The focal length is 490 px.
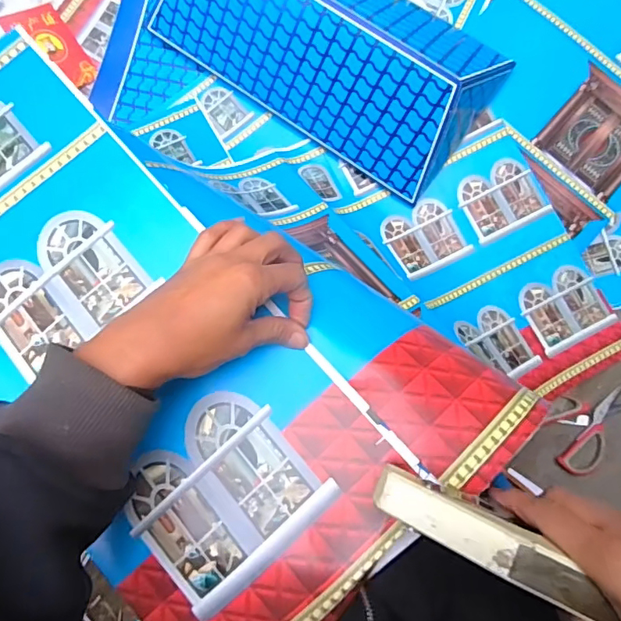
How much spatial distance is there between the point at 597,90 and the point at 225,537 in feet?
2.68

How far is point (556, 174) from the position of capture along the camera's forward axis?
76.6cm

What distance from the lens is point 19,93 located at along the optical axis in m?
0.39

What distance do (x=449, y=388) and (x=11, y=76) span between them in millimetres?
437

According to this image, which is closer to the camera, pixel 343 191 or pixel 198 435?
pixel 198 435

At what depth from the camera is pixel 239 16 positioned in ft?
2.27

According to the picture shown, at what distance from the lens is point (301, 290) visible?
352 mm

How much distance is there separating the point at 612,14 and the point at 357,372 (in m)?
0.79

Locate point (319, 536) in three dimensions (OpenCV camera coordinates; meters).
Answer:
(0.004, 0.144, 0.338)

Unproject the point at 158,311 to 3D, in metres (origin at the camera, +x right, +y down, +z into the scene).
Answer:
(-0.090, -0.001, 0.286)

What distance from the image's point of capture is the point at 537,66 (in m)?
0.75

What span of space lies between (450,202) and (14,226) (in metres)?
0.61

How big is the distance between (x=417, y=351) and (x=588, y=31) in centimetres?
71.6

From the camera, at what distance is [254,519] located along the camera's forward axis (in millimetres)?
341

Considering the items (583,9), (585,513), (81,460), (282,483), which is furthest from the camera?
(583,9)

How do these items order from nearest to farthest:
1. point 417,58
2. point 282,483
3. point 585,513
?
point 585,513 < point 282,483 < point 417,58

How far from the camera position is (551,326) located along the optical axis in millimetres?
765

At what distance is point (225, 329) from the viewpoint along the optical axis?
0.974 ft

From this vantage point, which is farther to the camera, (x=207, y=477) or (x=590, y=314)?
(x=590, y=314)

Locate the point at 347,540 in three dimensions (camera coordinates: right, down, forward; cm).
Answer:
(2.2, 14.5, 33.6)

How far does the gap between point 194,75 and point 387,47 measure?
1.071 ft

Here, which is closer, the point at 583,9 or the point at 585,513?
the point at 585,513

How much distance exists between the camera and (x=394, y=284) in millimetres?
664
